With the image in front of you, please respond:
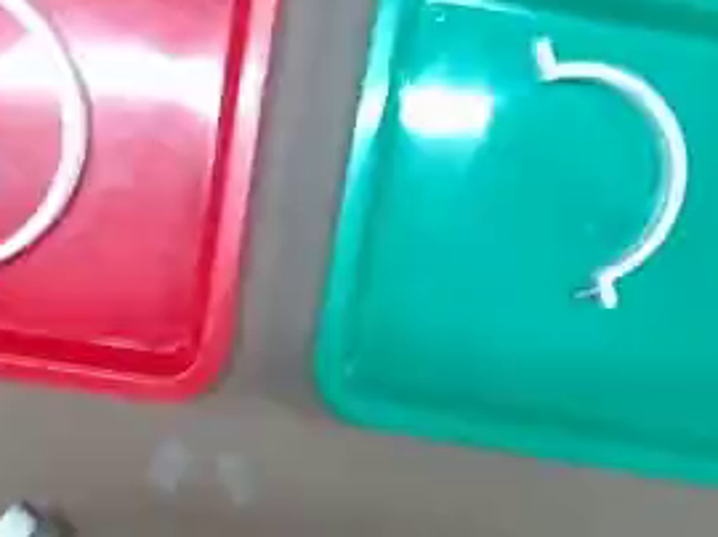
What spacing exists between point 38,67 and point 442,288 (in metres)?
0.26

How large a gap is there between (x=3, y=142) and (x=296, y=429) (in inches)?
9.12

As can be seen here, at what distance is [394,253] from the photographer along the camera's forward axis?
592mm

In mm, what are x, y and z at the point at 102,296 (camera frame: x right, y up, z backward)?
(-147, -16, -582)

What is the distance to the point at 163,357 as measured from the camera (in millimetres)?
578

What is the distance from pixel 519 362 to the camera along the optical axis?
1.975 feet

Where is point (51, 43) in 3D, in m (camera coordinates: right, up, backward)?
(-0.168, 0.122, -0.568)

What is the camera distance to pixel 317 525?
0.60m

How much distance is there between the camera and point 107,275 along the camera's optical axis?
0.58 m

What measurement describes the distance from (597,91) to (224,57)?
0.20 m

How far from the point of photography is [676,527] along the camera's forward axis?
24.30 inches

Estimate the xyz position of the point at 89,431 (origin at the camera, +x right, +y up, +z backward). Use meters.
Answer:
(-0.158, -0.096, -0.586)

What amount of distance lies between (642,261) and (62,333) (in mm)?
333

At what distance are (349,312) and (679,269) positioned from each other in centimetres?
19.0

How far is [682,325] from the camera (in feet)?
1.99

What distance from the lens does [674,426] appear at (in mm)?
612

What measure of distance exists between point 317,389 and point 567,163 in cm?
18.8

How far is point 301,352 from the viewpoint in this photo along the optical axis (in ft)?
1.95
